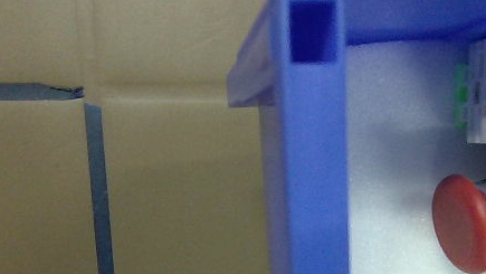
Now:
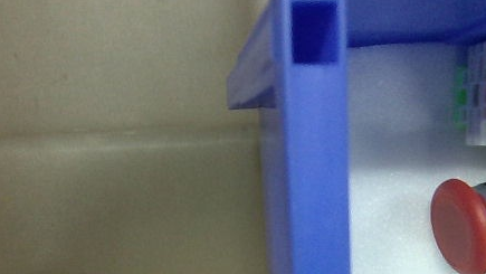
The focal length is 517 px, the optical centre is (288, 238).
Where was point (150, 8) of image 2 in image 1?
out of view
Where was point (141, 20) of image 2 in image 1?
out of view
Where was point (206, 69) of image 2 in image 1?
out of view
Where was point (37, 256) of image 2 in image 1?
out of view
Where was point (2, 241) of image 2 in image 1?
out of view
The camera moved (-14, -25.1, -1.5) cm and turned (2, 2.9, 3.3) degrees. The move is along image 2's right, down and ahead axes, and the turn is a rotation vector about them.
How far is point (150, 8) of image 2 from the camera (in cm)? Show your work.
In image 1: out of view, so can't triangulate
Depth ~ 27.1 cm
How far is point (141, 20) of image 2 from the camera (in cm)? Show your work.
In image 1: out of view, so can't triangulate
Depth ~ 27.1 cm
